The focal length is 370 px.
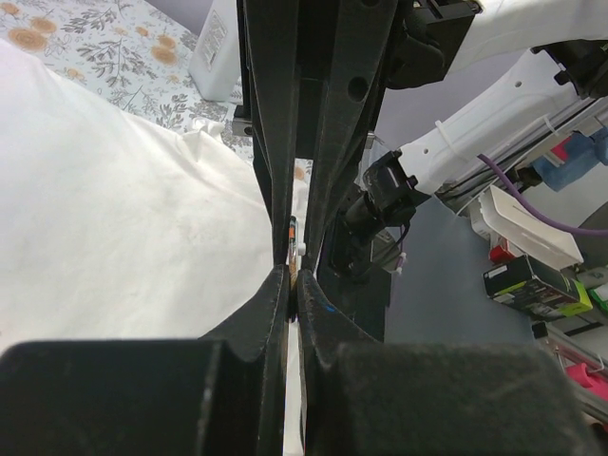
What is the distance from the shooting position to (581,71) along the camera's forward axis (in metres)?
0.365

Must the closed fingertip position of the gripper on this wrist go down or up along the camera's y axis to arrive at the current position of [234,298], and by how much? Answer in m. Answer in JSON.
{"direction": "down", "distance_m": 0.059}

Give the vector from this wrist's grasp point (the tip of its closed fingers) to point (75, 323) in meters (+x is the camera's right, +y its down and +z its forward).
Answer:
(-0.197, 0.064, 0.181)

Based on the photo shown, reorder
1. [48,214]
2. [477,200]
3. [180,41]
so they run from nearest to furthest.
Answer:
1. [48,214]
2. [180,41]
3. [477,200]

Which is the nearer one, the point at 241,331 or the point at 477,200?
the point at 241,331

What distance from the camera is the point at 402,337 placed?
54.3 centimetres

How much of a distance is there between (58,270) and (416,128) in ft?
2.279

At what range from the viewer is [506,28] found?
28.2 cm

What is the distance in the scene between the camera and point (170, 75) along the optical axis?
57.6 centimetres

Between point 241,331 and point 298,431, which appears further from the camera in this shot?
point 298,431

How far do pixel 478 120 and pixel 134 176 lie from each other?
16.32 inches

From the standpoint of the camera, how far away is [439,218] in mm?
784

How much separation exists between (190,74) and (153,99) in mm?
98

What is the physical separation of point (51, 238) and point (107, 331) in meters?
0.107

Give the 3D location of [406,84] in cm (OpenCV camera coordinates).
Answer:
(7.9, -10.6, 26.8)

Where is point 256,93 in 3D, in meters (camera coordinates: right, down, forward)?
(-0.016, -0.056, 0.151)

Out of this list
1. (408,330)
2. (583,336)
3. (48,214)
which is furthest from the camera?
(583,336)

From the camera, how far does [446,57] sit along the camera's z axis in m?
0.275

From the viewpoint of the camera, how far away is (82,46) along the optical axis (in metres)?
0.512

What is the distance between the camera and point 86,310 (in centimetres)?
34.1

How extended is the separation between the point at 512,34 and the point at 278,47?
247 mm

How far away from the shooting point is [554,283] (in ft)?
2.207

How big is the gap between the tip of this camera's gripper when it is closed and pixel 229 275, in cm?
30.1

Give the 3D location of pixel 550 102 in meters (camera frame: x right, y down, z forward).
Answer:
(0.270, -0.137, 0.391)

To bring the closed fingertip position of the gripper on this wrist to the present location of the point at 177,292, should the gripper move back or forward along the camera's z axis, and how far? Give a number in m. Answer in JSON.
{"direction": "forward", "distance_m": 0.246}

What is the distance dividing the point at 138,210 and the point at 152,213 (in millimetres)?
16
